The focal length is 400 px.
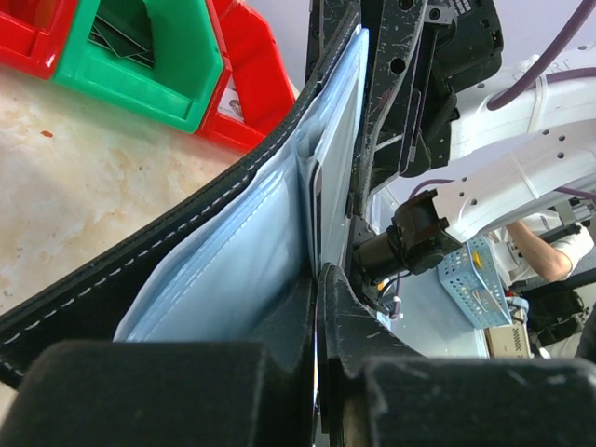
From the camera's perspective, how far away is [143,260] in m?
0.097

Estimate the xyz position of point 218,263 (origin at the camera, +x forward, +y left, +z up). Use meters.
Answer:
(0.106, 0.021, -0.010)

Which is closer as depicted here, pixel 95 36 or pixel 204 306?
pixel 204 306

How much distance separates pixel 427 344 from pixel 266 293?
2.066ft

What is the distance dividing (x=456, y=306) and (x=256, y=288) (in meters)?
0.893

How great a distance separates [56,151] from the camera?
0.951ft

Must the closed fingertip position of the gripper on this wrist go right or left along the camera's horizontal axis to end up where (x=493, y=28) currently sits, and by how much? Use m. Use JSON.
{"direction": "right", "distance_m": 0.126}

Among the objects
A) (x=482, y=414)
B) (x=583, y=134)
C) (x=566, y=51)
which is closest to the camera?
(x=482, y=414)

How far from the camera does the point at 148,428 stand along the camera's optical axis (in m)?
0.031

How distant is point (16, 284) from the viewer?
235 mm

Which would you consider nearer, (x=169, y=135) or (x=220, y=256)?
(x=220, y=256)

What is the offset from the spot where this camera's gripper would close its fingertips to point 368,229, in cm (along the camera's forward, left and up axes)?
(50.6, -10.6, 0.9)

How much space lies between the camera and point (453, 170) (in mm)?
812

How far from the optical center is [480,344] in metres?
0.942

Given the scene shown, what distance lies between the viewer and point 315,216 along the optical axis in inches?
4.96

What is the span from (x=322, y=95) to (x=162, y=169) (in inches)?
10.75

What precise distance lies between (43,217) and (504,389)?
29.2cm

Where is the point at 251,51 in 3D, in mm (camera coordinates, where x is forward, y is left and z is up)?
(502, 57, 213)

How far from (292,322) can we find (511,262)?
5.163 ft

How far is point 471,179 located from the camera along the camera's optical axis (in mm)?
477

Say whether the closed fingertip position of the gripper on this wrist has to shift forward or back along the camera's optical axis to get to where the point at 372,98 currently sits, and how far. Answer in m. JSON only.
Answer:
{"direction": "forward", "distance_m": 0.053}

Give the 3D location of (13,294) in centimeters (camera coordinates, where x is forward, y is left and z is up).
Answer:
(23.2, 15.8, -4.0)

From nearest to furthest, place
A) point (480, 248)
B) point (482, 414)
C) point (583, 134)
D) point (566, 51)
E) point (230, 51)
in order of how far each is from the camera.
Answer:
point (482, 414) → point (566, 51) → point (583, 134) → point (230, 51) → point (480, 248)

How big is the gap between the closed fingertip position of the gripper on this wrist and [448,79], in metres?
0.233

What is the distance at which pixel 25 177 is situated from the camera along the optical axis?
26.6 cm

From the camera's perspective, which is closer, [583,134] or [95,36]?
[95,36]

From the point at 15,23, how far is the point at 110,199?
0.399ft
